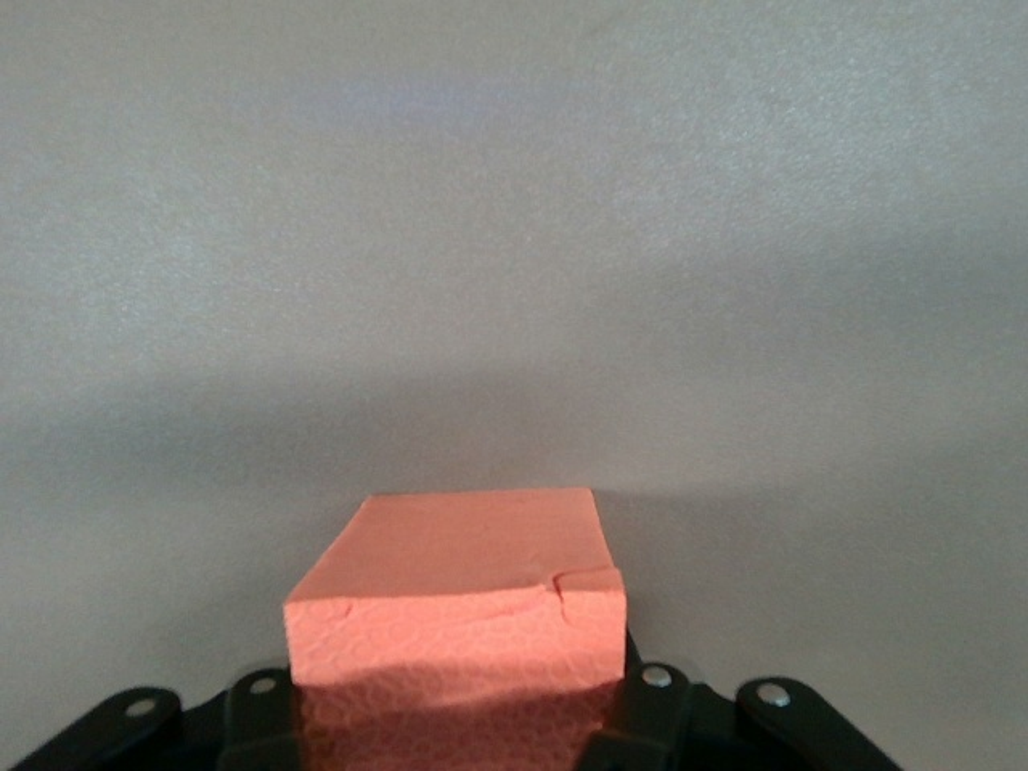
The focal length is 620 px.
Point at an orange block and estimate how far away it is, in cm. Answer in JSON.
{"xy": [455, 630], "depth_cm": 10.4}
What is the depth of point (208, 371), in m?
0.16
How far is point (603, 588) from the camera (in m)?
0.10
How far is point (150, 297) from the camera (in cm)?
16.0
